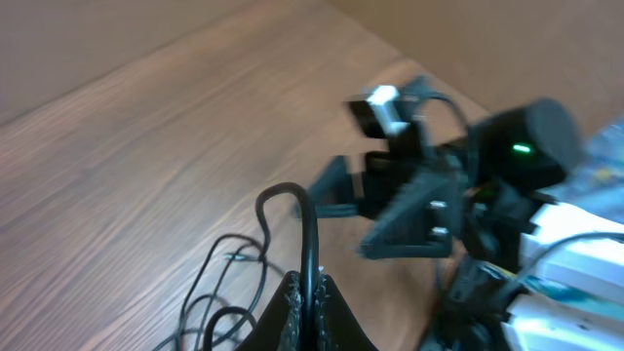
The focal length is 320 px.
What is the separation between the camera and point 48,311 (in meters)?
0.417

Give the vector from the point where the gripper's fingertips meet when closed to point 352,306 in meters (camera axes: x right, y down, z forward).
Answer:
(0.064, 0.174, 0.409)

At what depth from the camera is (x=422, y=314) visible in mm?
523

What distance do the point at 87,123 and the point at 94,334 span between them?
0.355 metres

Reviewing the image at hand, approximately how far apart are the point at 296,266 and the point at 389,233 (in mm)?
323

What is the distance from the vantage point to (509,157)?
269 millimetres

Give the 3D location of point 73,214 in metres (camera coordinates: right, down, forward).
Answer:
(-0.367, 0.060, 0.481)

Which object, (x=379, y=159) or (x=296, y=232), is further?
(x=296, y=232)

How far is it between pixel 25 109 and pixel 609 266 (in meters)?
0.807

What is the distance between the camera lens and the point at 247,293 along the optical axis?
18.91 inches

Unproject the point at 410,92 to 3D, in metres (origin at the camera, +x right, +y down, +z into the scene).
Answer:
(0.081, -0.069, 0.261)

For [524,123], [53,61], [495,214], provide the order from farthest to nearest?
[53,61] > [495,214] > [524,123]

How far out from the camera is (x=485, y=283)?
424 mm

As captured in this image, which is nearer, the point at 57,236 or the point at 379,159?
the point at 379,159

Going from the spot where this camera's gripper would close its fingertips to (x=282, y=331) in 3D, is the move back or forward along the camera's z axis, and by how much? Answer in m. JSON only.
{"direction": "back", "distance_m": 0.034}

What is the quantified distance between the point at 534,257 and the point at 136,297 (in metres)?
0.490

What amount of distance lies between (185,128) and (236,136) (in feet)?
0.312

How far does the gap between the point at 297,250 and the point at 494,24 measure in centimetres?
64.1

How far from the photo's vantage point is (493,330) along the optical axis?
0.362 m

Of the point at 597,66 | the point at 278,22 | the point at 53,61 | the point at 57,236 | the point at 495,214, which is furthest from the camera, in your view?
the point at 278,22

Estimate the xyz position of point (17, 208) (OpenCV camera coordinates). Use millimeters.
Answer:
(-442, 48, 469)

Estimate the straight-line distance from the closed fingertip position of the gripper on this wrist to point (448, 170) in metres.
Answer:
0.175

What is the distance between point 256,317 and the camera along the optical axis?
18.44 inches

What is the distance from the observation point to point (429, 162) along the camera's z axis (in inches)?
10.24

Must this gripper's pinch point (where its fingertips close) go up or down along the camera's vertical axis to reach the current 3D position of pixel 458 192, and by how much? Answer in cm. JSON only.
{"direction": "up", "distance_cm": 2.2}

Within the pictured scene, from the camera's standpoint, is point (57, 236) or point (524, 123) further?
point (57, 236)

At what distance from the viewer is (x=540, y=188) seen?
27.6 cm
